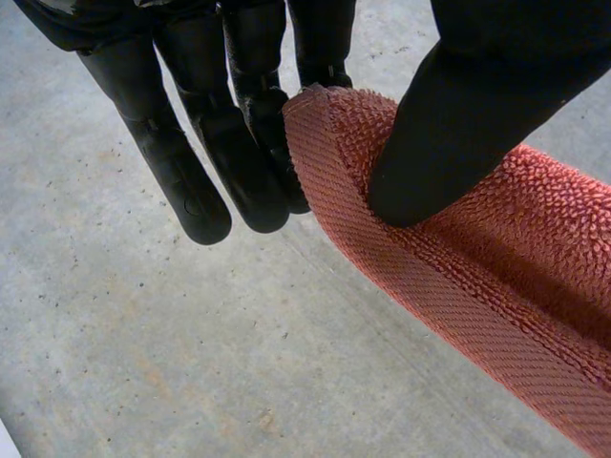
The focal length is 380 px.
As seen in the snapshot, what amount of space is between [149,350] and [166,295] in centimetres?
10.1

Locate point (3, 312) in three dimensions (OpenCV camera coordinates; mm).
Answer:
(-559, 148, 685)

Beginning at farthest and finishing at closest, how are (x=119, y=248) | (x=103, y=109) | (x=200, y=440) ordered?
1. (x=103, y=109)
2. (x=119, y=248)
3. (x=200, y=440)

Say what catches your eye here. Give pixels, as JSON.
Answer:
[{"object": "orange towel", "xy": [449, 286]}]

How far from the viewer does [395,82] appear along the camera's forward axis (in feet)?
2.930

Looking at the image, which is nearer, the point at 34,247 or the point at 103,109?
the point at 34,247

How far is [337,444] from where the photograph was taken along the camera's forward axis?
0.602 metres

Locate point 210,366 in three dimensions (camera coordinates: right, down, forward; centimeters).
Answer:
(-16.6, 23.4, 64.8)

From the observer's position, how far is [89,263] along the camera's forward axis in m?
0.721

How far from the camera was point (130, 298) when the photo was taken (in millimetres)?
694

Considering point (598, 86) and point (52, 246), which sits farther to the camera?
point (598, 86)

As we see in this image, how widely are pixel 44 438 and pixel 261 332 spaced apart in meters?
0.386

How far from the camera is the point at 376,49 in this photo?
935 millimetres

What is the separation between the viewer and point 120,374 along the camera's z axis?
643 millimetres

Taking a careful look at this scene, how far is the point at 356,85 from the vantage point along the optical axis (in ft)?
2.931

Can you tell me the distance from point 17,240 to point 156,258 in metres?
0.285

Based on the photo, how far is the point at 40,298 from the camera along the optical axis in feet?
2.280

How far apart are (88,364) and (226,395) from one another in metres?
0.252
